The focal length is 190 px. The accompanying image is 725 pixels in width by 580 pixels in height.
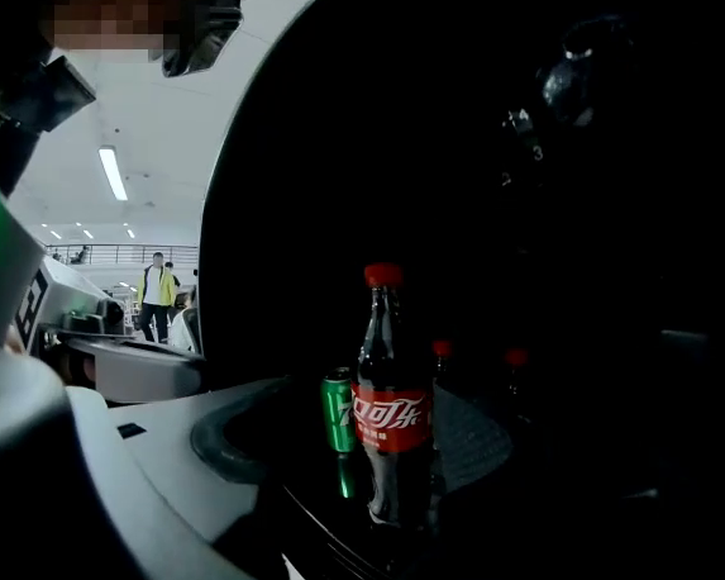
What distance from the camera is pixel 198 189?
233.4 cm

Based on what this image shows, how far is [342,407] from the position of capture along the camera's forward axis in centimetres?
24.3

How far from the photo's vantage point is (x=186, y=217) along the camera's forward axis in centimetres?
281.8

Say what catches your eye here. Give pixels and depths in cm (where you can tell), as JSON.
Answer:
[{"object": "soda bottle", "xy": [392, 404]}, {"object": "green can", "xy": [339, 412], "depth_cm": 24.2}]

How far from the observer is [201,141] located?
5.049ft
